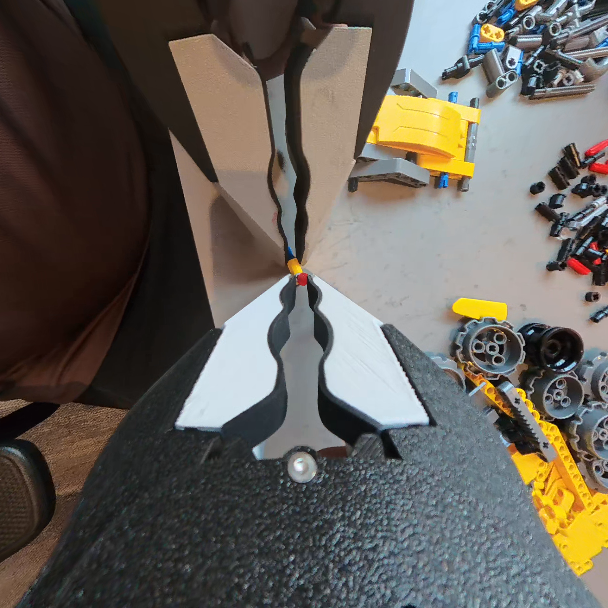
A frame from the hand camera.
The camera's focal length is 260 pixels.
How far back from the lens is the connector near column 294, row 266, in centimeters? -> 15.5
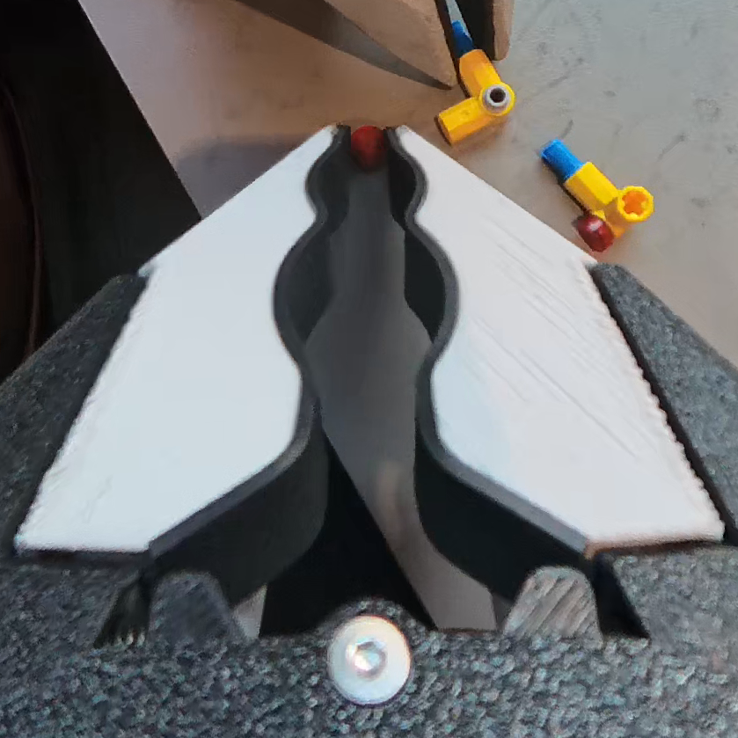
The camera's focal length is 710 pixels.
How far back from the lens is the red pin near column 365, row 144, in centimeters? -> 14.4
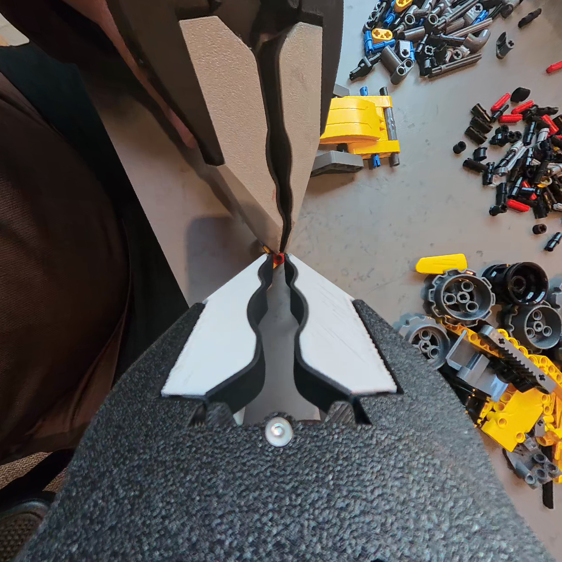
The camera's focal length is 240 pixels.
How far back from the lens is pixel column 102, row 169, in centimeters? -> 24.7
